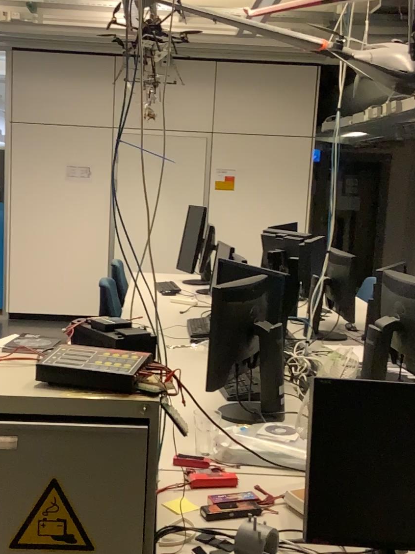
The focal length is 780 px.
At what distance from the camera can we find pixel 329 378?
182cm

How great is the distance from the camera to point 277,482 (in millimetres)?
2168

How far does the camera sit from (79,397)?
161 centimetres

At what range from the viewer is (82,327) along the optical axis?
2010mm

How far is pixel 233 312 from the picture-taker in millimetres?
2731

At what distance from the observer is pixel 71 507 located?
1.58 m

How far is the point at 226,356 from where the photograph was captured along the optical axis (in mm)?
2742

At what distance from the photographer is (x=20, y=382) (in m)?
1.69
